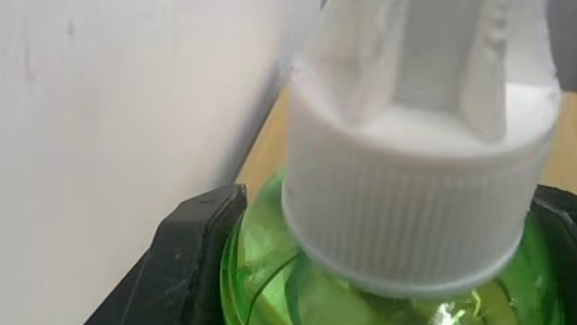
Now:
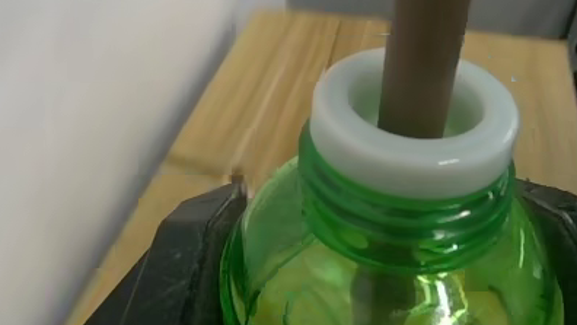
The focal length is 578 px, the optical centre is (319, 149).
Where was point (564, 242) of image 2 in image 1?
on the gripper
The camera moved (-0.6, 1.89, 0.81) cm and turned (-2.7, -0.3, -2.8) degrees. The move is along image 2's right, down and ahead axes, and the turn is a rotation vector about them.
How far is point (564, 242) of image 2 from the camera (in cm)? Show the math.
In image 1: it moves with the camera, so can't triangulate
Depth ~ 7.3 cm
